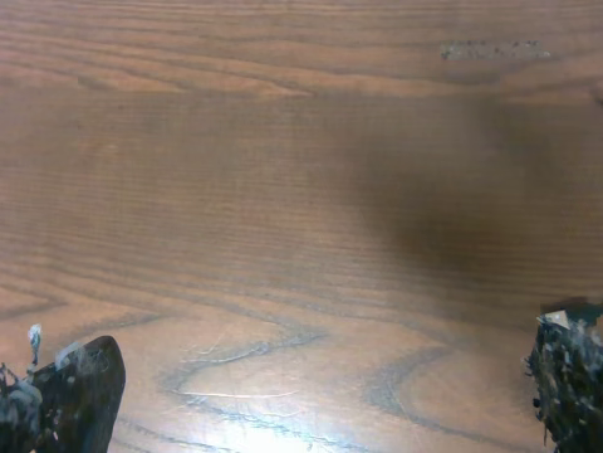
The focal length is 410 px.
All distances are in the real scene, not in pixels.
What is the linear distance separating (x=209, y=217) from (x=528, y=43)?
279mm

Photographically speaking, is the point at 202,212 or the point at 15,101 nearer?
the point at 202,212

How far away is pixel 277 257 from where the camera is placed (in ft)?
0.958

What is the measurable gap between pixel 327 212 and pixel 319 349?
0.312ft

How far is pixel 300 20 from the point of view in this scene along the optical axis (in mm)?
343

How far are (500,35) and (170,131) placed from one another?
0.273 m

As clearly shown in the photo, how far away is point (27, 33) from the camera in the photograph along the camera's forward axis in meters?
0.384

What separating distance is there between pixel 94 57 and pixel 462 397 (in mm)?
399

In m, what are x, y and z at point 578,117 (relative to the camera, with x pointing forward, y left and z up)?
(0.285, -0.201, 0.079)

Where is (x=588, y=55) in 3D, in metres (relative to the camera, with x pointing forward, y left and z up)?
(0.297, -0.217, 0.128)

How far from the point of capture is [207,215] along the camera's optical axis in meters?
0.309

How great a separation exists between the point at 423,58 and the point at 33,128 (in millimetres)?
332

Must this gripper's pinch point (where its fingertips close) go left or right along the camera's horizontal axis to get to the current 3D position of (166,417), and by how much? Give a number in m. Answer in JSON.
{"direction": "left", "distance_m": 0.093}

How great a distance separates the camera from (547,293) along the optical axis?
10.17 inches

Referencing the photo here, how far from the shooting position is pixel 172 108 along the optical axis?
1.110 feet

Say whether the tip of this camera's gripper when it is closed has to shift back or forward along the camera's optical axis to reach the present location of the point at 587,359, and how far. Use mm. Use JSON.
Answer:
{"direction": "back", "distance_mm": 20}

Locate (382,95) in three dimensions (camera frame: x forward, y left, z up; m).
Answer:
(0.313, -0.063, 0.102)

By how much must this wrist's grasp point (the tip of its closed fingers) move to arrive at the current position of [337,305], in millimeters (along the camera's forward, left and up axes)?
(182, -21, -19)

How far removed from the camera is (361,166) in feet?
0.986

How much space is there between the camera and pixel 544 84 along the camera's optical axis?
29.6cm

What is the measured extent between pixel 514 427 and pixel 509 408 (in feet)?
0.035

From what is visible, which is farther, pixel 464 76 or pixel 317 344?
pixel 464 76

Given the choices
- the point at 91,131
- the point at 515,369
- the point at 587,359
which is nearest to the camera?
the point at 587,359

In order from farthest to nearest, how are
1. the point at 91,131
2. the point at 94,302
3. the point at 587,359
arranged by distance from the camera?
the point at 91,131
the point at 94,302
the point at 587,359

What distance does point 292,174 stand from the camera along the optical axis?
0.307 meters

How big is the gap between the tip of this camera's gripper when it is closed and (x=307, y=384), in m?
0.185

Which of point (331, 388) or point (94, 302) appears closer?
point (331, 388)
